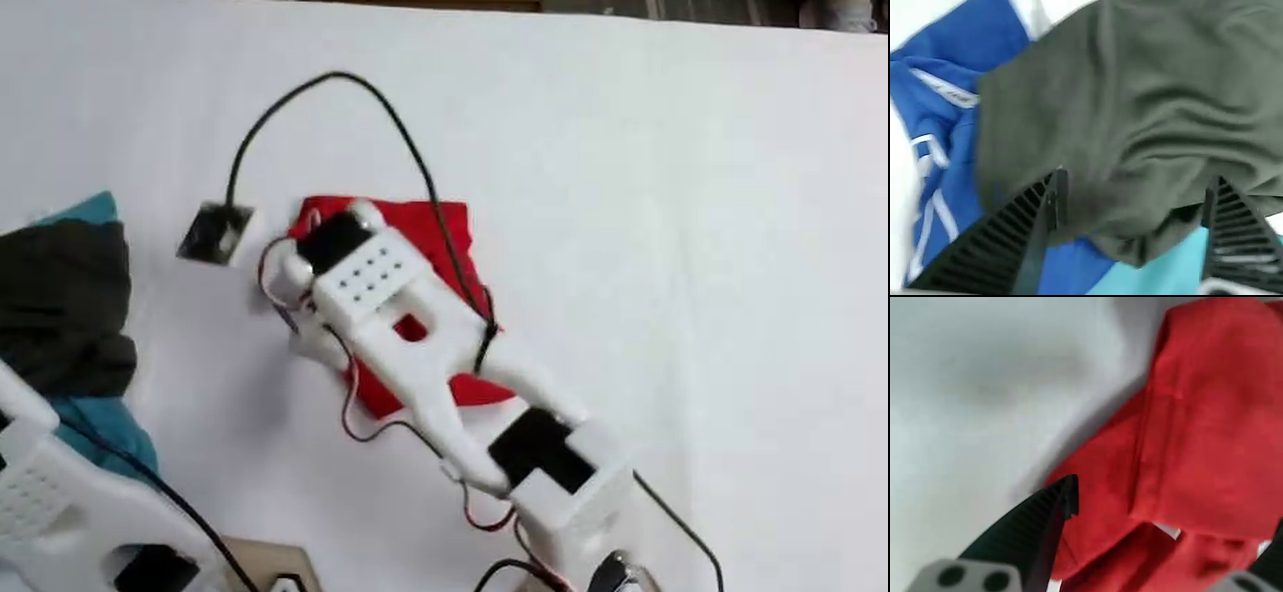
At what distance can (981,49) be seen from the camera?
243mm

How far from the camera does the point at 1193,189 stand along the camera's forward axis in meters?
0.23

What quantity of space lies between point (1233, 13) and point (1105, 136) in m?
0.10

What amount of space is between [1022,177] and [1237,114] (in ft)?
0.44

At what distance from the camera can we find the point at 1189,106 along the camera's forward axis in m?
0.22

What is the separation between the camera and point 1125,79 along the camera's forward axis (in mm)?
224

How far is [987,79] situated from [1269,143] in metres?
0.18

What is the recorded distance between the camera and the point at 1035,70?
238 millimetres

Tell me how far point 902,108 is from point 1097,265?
6.77 inches

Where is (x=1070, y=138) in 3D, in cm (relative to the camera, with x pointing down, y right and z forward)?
(-0.5, -1.0, 23.1)

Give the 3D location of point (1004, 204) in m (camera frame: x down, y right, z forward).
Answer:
(0.017, -0.024, 0.110)

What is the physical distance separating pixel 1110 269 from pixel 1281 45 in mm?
175

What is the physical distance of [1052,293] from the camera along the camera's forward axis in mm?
253

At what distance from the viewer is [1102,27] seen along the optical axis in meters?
0.22

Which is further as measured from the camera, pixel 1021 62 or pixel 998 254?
pixel 1021 62

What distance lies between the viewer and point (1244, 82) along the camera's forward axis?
0.706 feet

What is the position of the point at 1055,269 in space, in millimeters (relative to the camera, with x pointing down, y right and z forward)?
(80, -21, 251)

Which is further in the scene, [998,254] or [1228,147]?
[1228,147]

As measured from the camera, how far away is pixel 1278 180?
23.0 centimetres

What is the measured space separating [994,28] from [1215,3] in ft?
0.45

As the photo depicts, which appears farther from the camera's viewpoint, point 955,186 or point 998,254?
point 955,186
